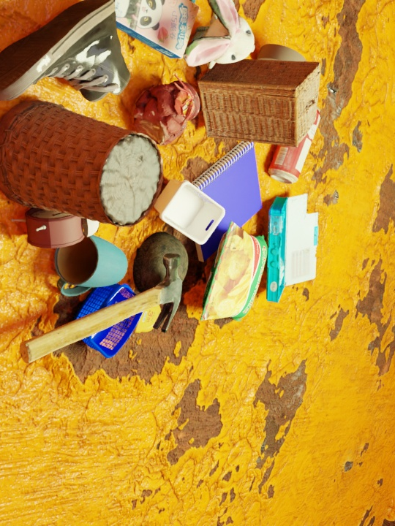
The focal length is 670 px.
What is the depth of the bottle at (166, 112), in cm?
108.9
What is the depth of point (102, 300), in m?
1.100
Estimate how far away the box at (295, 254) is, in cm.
153.1
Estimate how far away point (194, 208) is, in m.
1.183
